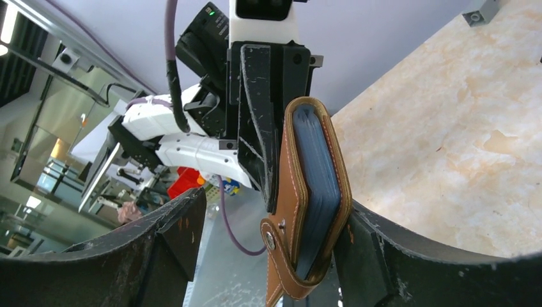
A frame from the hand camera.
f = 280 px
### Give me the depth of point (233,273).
It's 61.2 centimetres away.

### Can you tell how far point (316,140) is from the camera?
I'd estimate 12.7 centimetres.

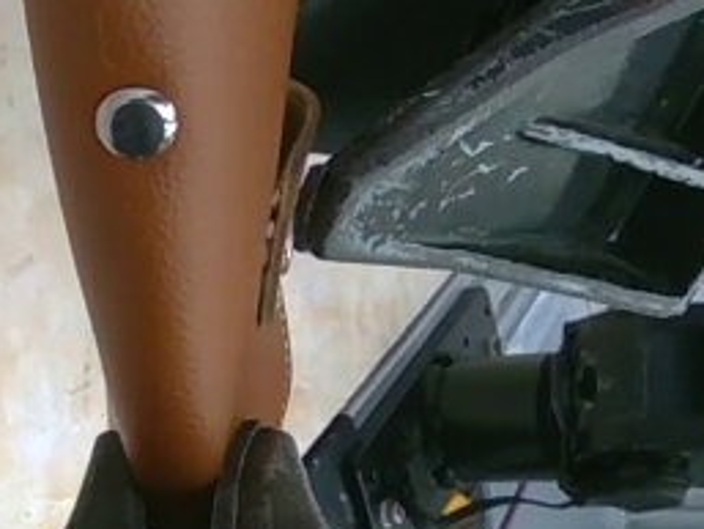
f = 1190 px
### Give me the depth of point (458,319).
It's 64.9 centimetres away.

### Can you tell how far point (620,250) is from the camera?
I'd estimate 21.1 centimetres.

